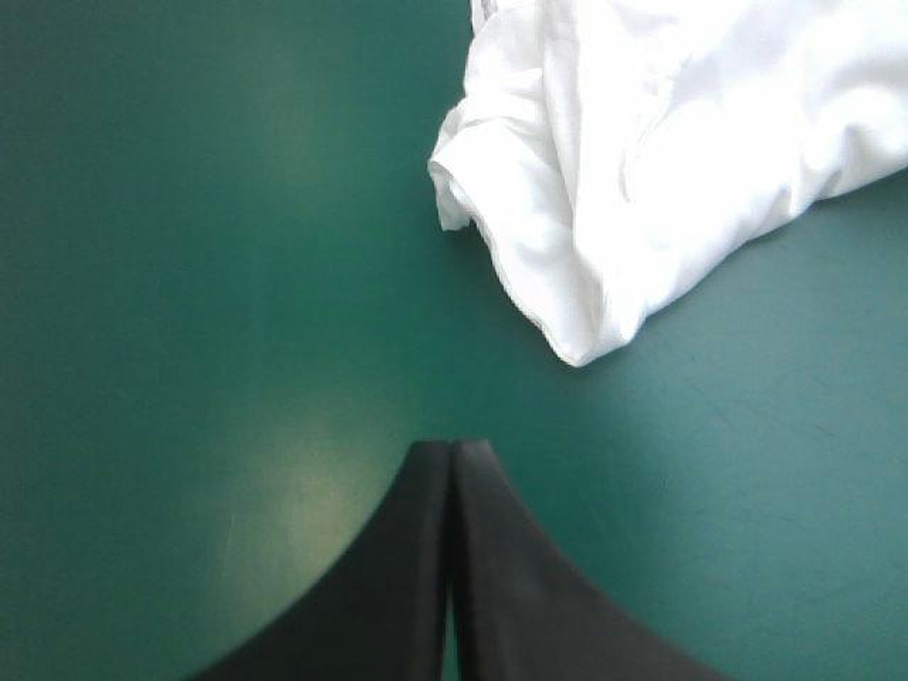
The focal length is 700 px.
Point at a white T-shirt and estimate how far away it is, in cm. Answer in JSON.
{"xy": [629, 138], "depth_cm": 31.0}
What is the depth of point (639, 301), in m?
0.321
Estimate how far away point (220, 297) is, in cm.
38.2
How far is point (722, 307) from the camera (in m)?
0.324
